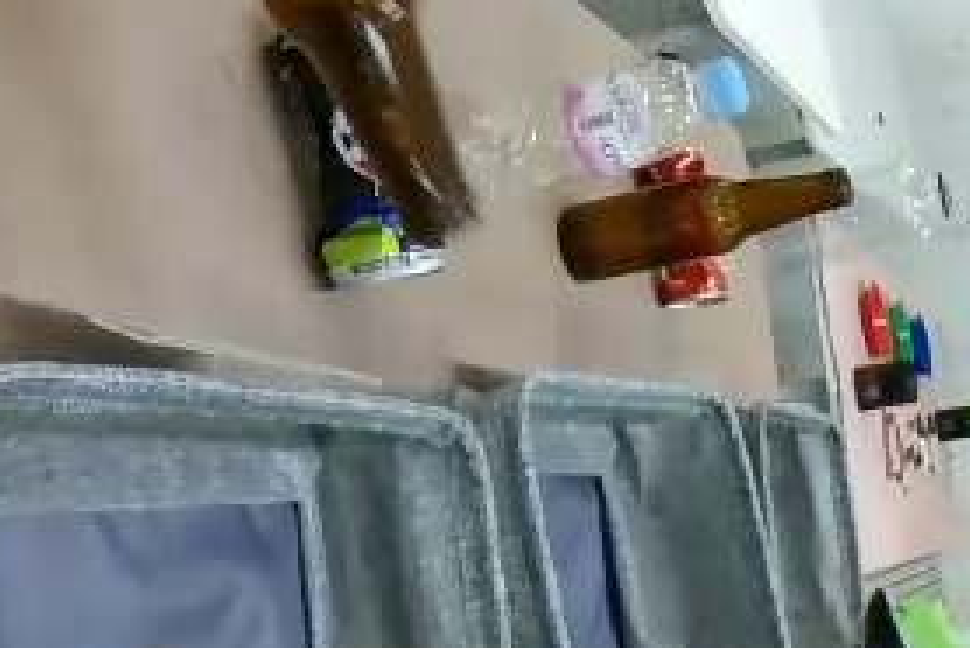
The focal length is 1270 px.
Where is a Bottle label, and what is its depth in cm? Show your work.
Position in the image: (611, 113)
Opposite edges: (603, 77), (616, 174)
Span in the image = sqrt((616 - 603)**2 + (174 - 77)**2) = 98 px
Actual span ~ 5.5 cm
Depth = focal length * actual span / span in the image = 1270 * 5.5 / 98 = 71.3 cm
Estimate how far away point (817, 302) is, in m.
2.038
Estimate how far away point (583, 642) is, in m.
0.752
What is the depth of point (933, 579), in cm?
275.5
